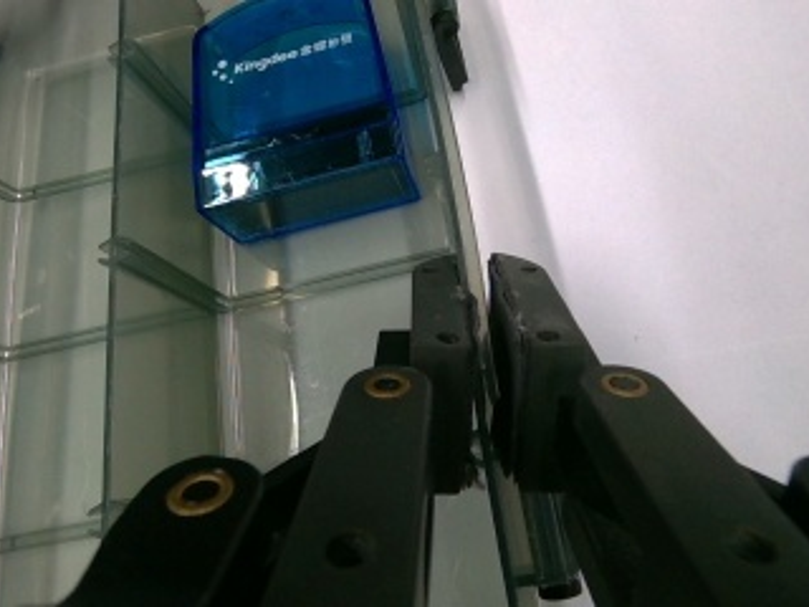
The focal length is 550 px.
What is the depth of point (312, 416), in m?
0.129
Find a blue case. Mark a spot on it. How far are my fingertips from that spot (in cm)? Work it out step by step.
Where the fingertips would meet: at (486, 313), depth ≈ 11.2 cm
Blue case: at (302, 165), depth ≈ 12.5 cm
Ahead = object depth - fingertip depth = 12.5 - 11.2 = 1.3 cm
Right of the fingertips ≈ -4.1 cm
Down from the fingertips ≈ -3.3 cm
Total distance = sqrt(ahead^2 + right^2 + down^2) = sqrt(1.3^2 + (-4.1)^2 + (-3.3)^2) = 5.4 cm
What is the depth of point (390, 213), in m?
0.141
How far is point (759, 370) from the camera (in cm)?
11.5
